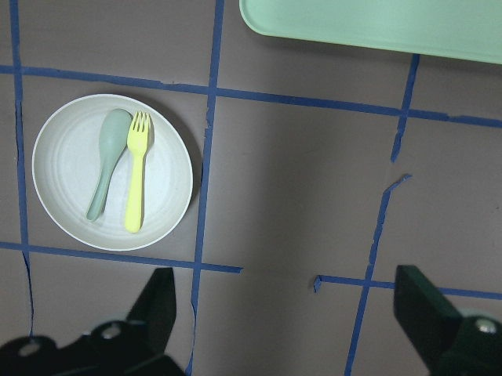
<question>Edge to edge, how wide is the plate seen at (x=65, y=158)?
A) 73 cm B) 20 cm C) 38 cm D) 139 cm</question>
<answer>B)</answer>
<question>Distance from the fork seen at (x=140, y=124) to the plate seen at (x=65, y=158)?
A) 11 cm B) 7 cm</question>
<answer>A)</answer>
